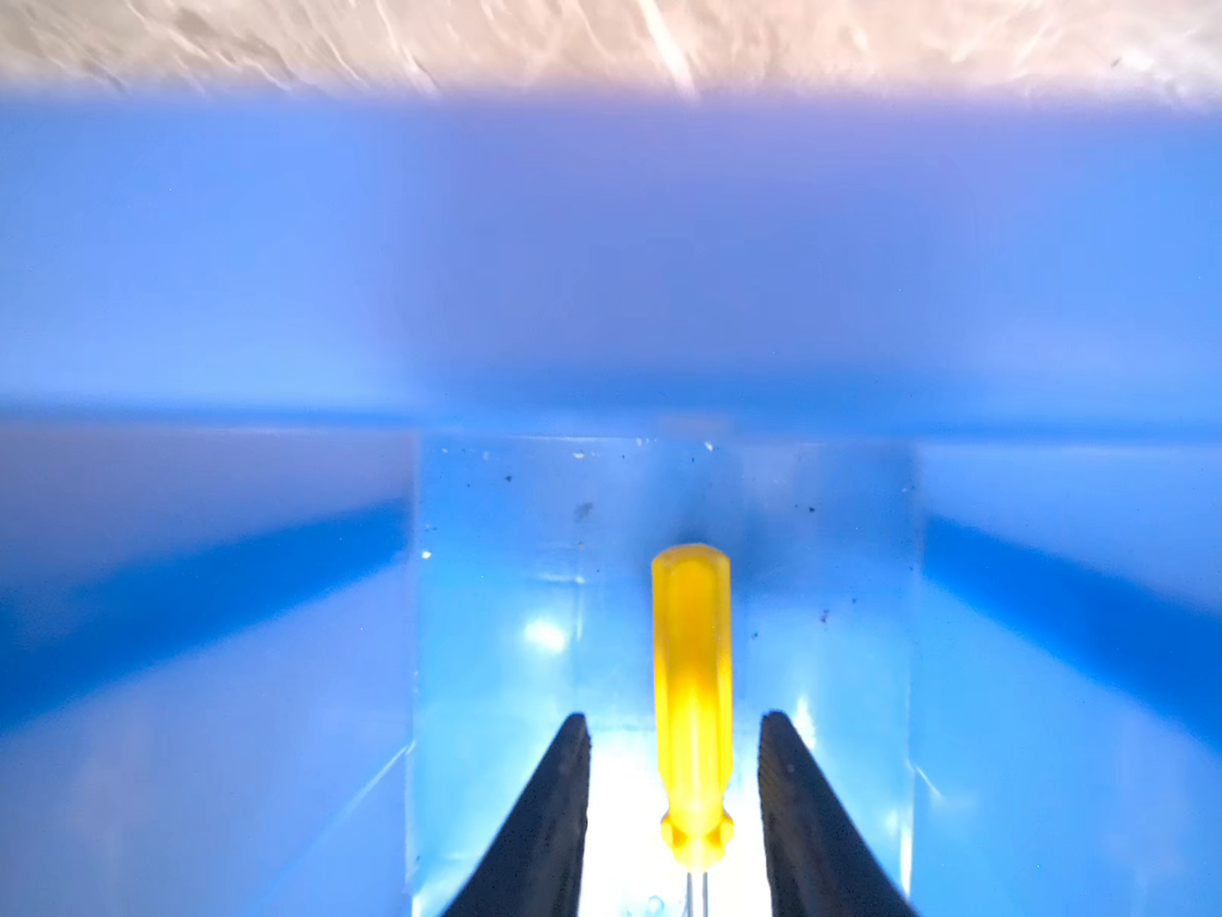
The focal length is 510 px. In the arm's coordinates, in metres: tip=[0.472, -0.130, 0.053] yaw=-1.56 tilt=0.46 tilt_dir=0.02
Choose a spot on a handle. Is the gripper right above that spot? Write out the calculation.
Handle: at (692, 698)
Where the gripper would land: (676, 694)
Gap right in the picture ≈ 0.003 m
Gap up in the picture ≈ 0.000 m
Picture right, in the arm's axes = (cos(yaw), sin(yaw)) = (cos(-1.56), sin(-1.56)) = (0.011, -1.000)
Picture up, in the arm's axes = (-sin(yaw), cos(yaw)) = (1.000, 0.011)
Move = gap right × picture right + gap up × picture up = 0.003 × (0.011, -1.000) + 0.000 × (1.000, 0.011) = (0.000, -0.003) m
Target = tip + move = (0.472, -0.130) + (0.000, -0.003) = (0.472, -0.133) m
Distance to move = √(0.000² + (-0.003)²) = 0.003 m
Lined up (within 0.02 m)? 0.003 < 0.02, so yes
